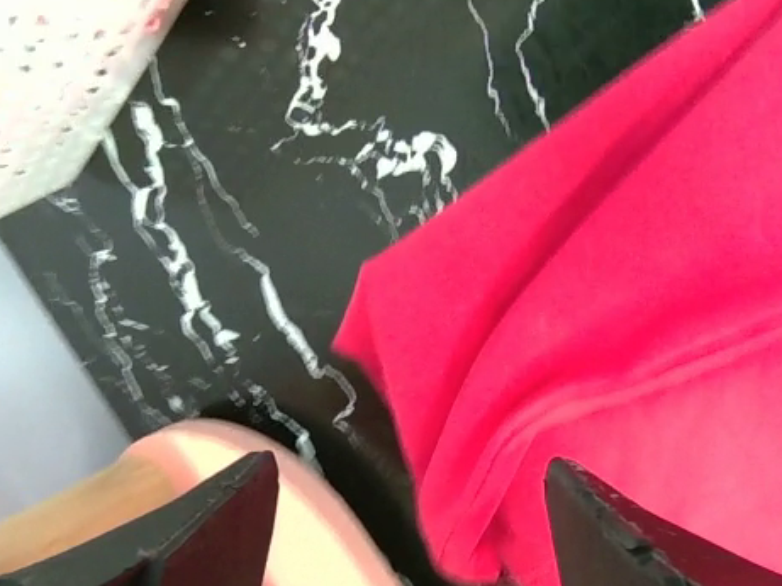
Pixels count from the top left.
Determine whether the gripper fingers lie to the left or right of the basket at (2,85) in image coordinates.
right
Which lateral direction in the image, right or left, should the red cloth at (696,298) be shifted to align with the gripper?
left
is the basket at (2,85) down or up from the red cloth at (696,298) in the photo? one word answer
up
